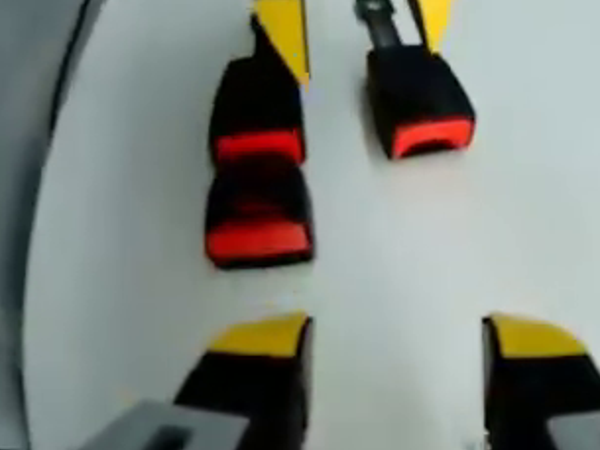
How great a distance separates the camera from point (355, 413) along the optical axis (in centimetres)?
16.7

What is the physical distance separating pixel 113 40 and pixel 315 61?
0.575ft

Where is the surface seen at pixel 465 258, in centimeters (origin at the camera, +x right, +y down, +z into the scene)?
(7.9, 1.8, 19.1)

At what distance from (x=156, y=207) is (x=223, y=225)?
0.195 ft

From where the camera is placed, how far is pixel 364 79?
24.8cm

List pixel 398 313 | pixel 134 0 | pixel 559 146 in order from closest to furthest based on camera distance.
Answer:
pixel 398 313 → pixel 559 146 → pixel 134 0

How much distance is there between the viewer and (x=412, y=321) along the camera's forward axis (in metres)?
0.18

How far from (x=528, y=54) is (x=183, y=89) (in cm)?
24.5

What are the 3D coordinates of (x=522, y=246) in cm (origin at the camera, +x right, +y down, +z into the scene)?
(11.1, 1.5, 19.0)

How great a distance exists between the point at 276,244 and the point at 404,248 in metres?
0.06

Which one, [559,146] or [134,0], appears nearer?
[559,146]

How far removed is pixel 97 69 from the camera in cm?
27.9

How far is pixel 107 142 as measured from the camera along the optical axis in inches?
9.66

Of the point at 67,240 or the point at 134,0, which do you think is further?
the point at 134,0

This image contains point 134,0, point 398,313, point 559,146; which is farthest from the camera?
point 134,0

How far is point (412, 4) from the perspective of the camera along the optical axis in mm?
162

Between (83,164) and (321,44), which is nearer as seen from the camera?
(83,164)

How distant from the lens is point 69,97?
26.8 centimetres

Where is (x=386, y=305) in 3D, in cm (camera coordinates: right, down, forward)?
(3.8, 3.8, 18.6)

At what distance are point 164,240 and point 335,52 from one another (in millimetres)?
165

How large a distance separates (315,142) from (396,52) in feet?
0.23

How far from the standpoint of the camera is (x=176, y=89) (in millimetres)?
259

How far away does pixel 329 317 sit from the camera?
0.19 metres
